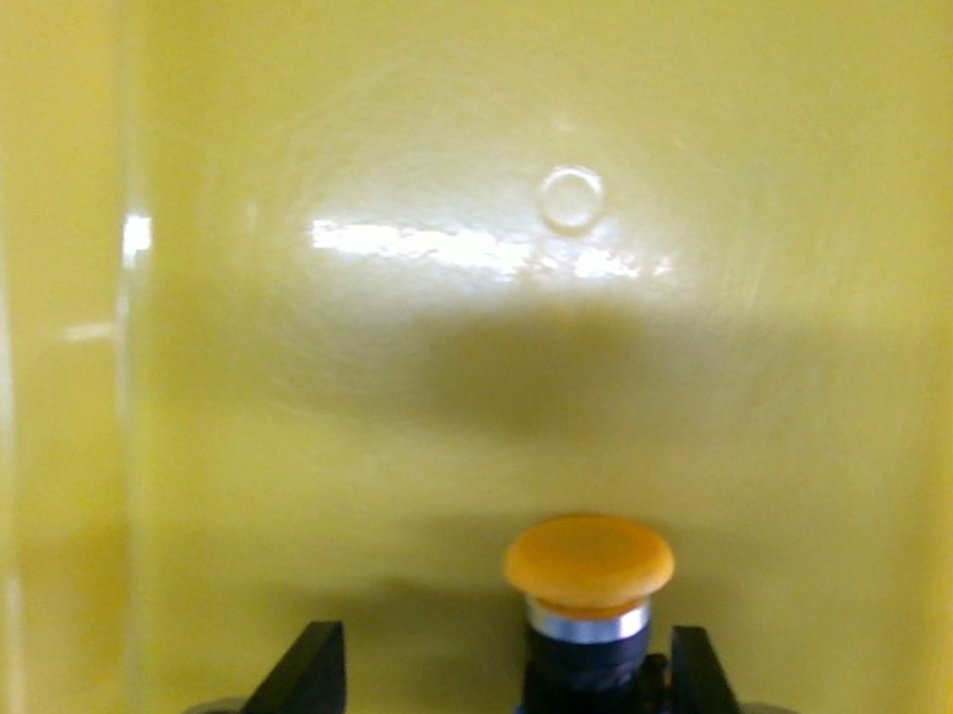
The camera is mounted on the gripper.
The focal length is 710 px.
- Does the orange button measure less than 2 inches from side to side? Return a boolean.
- True
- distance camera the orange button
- I'd estimate 6.2 inches.
